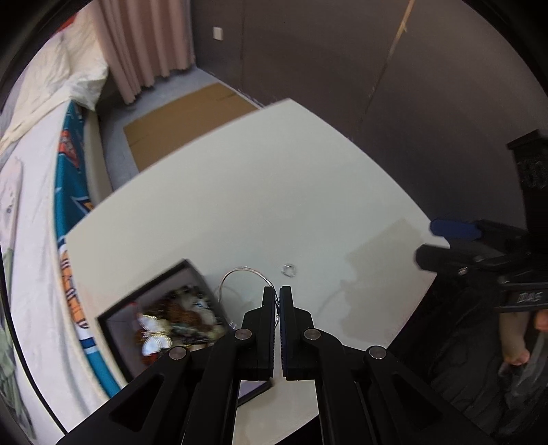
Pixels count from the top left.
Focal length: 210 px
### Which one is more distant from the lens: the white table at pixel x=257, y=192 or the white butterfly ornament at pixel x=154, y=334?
white table

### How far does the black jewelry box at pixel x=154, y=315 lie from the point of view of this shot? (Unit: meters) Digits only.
0.16

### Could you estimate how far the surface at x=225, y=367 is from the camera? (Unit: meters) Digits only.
0.06

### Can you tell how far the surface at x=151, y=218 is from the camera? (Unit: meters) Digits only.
0.22

